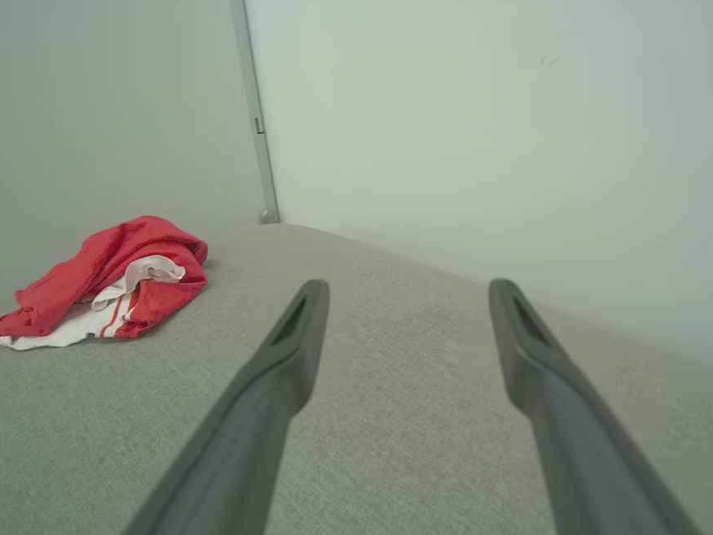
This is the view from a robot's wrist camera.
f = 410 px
the depth at the garment located at x=105, y=286? Round it.
Around 19 inches.
How far away from the viewer does the spot at pixel x=240, y=446 sit? Round it.
The spot at pixel x=240, y=446 sits about 3 inches away.
Of the spot at pixel x=411, y=430 and the spot at pixel x=476, y=32, which has the smaller depth?
Should be the spot at pixel x=411, y=430.
How far is the spot at pixel x=286, y=24 from where the picture was taken? Round it.
The depth is 32 inches.
Distance of the spot at pixel x=388, y=234 from the lens? Round it.
Roughly 32 inches.
depth check: the spot at pixel x=38, y=462 vs the spot at pixel x=197, y=68, which is farther
It would be the spot at pixel x=197, y=68.
Can you estimate how far the spot at pixel x=476, y=32 is from the garment located at x=105, y=286? Round it.
approx 23 inches
